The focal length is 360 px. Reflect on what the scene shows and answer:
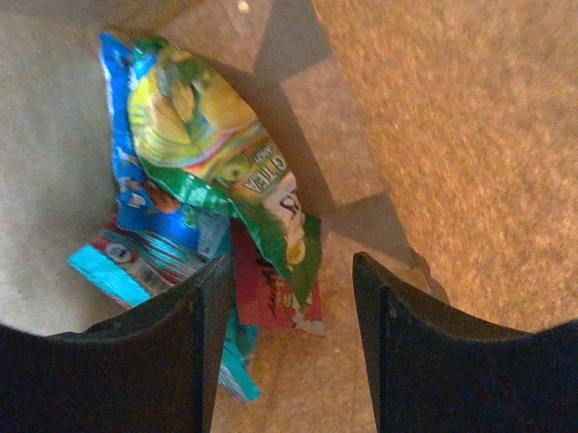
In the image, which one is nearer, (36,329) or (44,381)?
(44,381)

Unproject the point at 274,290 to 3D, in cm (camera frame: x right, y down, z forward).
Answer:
(-1.3, 4.4, 22.6)

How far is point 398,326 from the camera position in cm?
8.4

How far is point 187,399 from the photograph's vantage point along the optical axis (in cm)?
8.6

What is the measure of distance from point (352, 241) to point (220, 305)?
0.22 metres

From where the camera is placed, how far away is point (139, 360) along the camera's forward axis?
0.06 meters

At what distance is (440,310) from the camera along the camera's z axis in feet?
0.28

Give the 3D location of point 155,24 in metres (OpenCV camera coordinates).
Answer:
(-0.106, -0.150, 0.267)

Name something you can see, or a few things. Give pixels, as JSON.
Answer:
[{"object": "green packet", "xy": [227, 153]}]

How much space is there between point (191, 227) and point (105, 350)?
162 millimetres

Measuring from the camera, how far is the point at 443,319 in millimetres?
78

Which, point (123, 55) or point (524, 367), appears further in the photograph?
point (123, 55)

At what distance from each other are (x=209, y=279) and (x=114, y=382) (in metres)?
0.06

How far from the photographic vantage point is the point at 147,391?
65mm

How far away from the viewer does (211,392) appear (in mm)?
111

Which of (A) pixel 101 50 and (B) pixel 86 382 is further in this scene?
(A) pixel 101 50

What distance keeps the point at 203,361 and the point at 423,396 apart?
5.9 cm

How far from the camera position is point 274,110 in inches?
11.75
